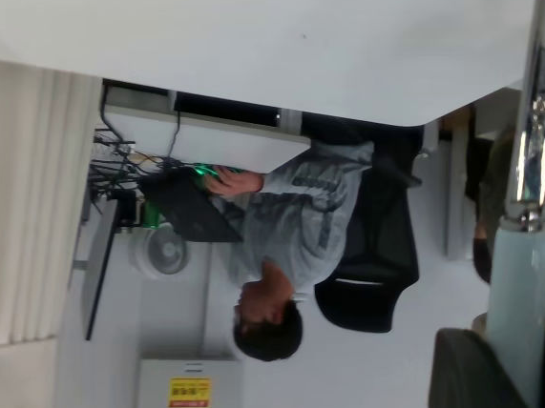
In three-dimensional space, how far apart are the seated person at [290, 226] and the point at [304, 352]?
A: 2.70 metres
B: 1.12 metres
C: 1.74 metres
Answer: C: 1.74 metres
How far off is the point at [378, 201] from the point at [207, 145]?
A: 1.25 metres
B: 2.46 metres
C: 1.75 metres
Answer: A: 1.25 metres
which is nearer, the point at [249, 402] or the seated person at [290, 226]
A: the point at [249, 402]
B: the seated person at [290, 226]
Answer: B: the seated person at [290, 226]
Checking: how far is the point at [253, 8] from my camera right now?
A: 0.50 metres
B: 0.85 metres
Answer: A: 0.50 metres
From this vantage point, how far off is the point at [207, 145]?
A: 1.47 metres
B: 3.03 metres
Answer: A: 1.47 metres
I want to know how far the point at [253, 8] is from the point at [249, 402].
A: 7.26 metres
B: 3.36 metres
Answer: B: 3.36 metres
